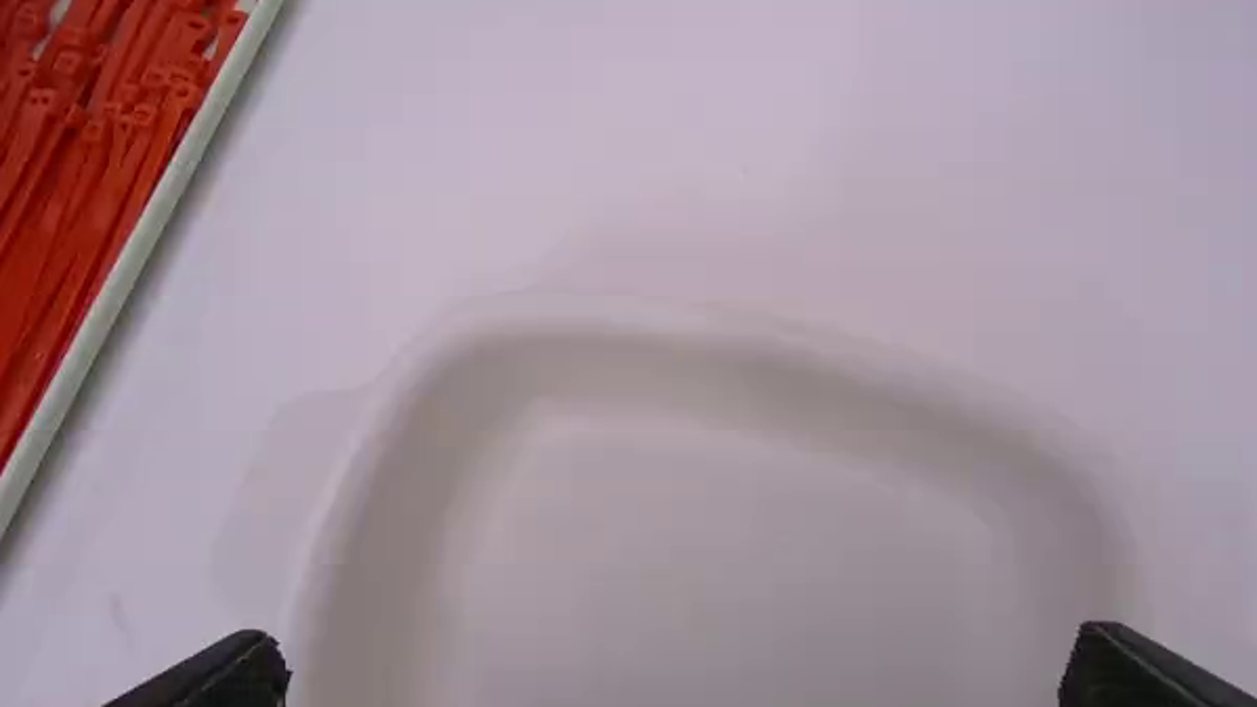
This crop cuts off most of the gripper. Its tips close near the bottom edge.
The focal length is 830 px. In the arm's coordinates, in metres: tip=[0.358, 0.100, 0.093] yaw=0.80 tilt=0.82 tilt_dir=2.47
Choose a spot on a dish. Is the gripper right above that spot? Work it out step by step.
Dish: at (714, 575)
Spot straight below the gripper: (733, 681)
Error right in the picture ≈ -0.005 m
Error up in the picture ≈ 0.026 m
Picture right, in the arm's axes = (cos(yaw), sin(yaw)) = (cos(0.80), sin(0.80)) = (0.697, 0.717)
Picture up, in the arm's axes = (-sin(yaw), cos(yaw)) = (-0.717, 0.697)
Move = error right × picture right + error up × picture up = -0.005 × (0.697, 0.717) + 0.026 × (-0.717, 0.697) = (-0.022, 0.015) m
Target = tip + move = (0.358, 0.100) + (-0.022, 0.015) = (0.336, 0.115) m
Length of the move = √((-0.022)² + 0.015²) = 0.027 m
Lined up (within 0.02 m)? 0.027 ≥ 0.02, so no
